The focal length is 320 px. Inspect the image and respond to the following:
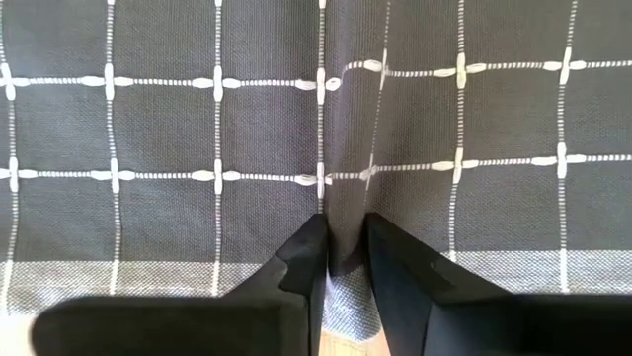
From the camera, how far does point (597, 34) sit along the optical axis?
0.106 meters

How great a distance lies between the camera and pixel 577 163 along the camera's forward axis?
0.353 feet

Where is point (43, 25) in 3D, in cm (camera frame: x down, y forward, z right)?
(-5.5, 11.3, -9.6)

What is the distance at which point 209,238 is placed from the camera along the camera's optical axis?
0.115m

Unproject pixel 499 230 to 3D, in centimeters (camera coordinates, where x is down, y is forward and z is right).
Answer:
(1.8, 10.9, 6.3)

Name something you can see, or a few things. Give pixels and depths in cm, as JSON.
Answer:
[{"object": "similar ridge", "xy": [347, 227], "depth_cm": 10.1}]

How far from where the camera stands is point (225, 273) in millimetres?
115

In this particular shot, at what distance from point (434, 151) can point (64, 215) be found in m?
0.134

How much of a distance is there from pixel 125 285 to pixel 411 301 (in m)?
0.102

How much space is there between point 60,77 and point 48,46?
0.012 meters

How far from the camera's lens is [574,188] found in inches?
4.26

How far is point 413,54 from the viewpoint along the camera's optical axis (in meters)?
0.106

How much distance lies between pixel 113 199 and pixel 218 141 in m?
0.044

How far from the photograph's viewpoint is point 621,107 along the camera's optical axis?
0.348ft

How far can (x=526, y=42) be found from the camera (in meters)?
0.105
